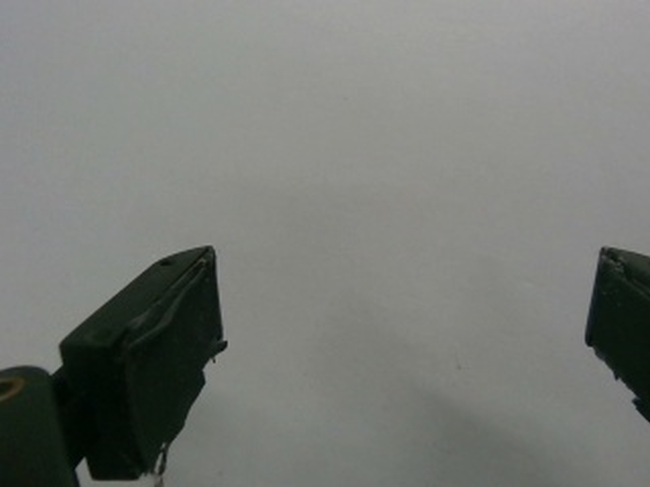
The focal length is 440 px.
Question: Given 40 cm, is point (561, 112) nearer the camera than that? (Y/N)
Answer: Y

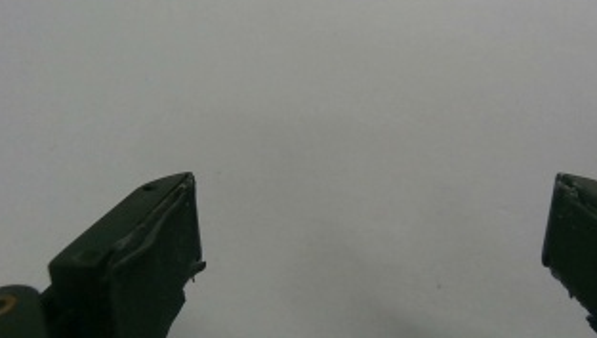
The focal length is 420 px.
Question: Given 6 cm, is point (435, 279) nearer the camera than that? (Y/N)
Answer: N

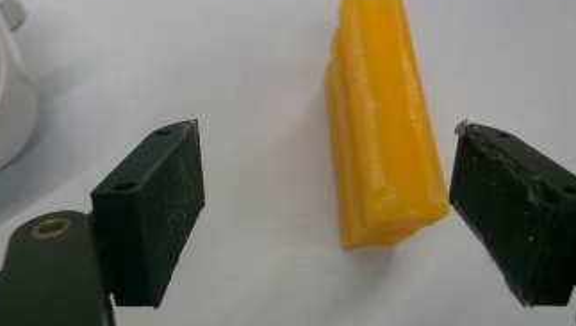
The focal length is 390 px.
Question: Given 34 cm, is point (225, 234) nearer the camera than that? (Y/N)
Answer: Y

